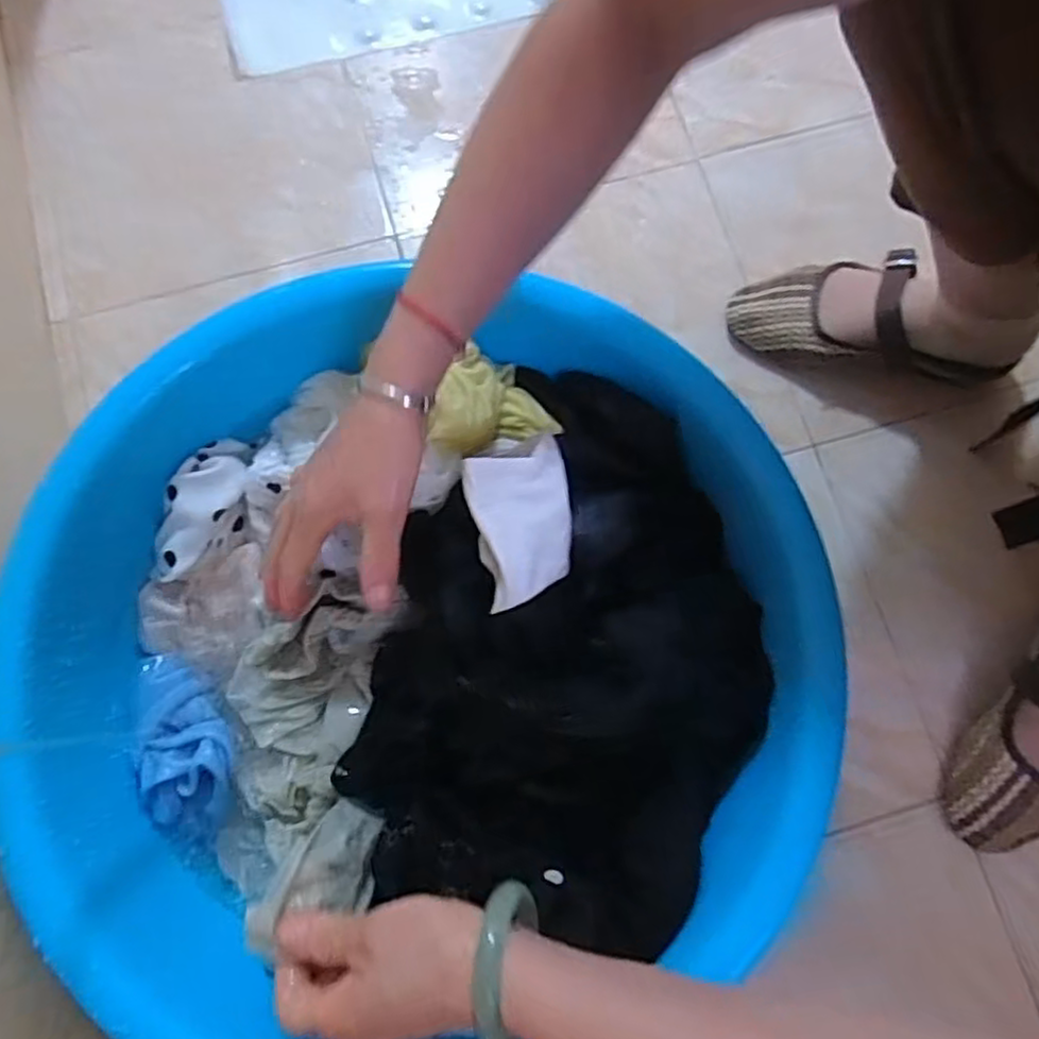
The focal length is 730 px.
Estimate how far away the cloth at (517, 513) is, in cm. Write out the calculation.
Opposite edges: (491, 455), (525, 603)
Physical size ≈ 8.9 cm
Size in the image = √((525 - 491)² + (603 - 455)²) = 152 px
Depth = focal length · physical size / size in the image = 730 · 8.9 / 152 = 42.7 cm
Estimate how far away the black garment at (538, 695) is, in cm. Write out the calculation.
Opposite edges: (624, 387), (474, 904)
Physical size ≈ 33.8 cm
Size in the image = √((624 - 474)² + (904 - 387)²) = 538 px
Depth = focal length · physical size / size in the image = 730 · 33.8 / 538 = 45.9 cm
